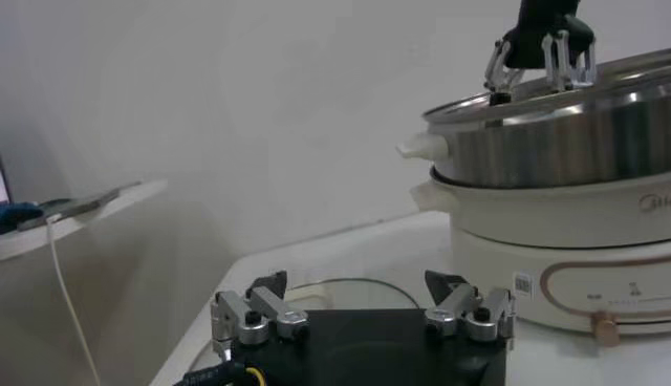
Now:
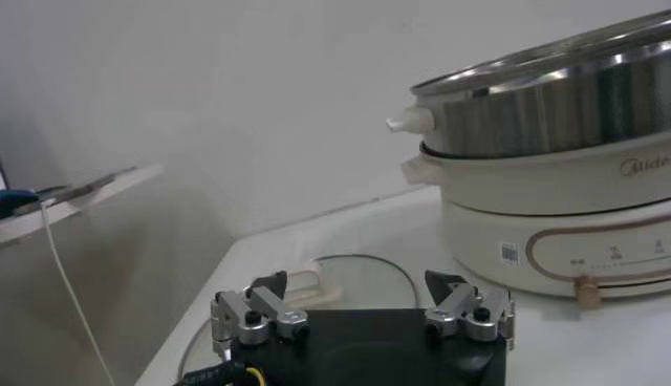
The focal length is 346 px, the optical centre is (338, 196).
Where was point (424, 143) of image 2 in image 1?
[434, 168]
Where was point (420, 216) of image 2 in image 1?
[427, 240]
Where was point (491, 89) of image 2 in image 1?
[505, 121]
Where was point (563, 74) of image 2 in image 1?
[579, 110]
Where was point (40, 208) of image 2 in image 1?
[45, 223]
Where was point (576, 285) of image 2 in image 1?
[593, 321]
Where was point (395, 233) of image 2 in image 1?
[401, 257]
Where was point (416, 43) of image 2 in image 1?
[425, 68]
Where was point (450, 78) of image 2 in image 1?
[461, 104]
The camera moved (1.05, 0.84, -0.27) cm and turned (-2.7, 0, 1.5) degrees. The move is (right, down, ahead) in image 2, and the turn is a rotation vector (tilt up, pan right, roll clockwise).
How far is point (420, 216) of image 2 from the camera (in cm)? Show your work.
Match in image 1: (427, 240)
Lens distortion: small
With the camera's turn undone = (427, 240) rotated by (2.7, 0, -1.5) degrees = (427, 221)
Disparity in x = 427 - 420 = 7 px, too small to triangulate
Depth ≈ 59.9 cm
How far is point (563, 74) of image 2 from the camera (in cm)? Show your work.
Match in image 1: (579, 110)
Lens distortion: small
With the camera's turn undone = (579, 110) rotated by (2.7, 0, -1.5) degrees = (580, 86)
Disparity in x = 580 - 563 = 17 px
Pixels from centre = 580 - 338 = 242 px
Depth = (focal length · move right - pixels from centre · move ahead) / disparity = (346 · 1.05 - 242 · (-0.27)) / 17 = (363.3 - (-65.34)) / 17 = 428.64 / 17 = 25.2 cm
